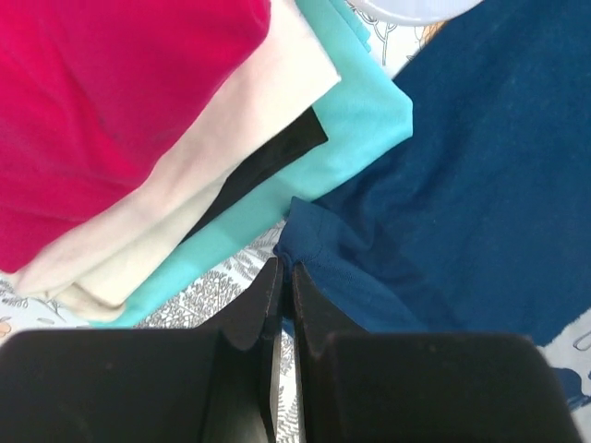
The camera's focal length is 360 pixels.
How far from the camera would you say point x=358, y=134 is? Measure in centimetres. ~21.2 cm
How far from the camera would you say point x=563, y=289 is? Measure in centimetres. ~28.6 cm
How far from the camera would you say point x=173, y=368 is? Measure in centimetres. ~3.2 cm
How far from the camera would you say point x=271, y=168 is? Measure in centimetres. ~21.4 cm
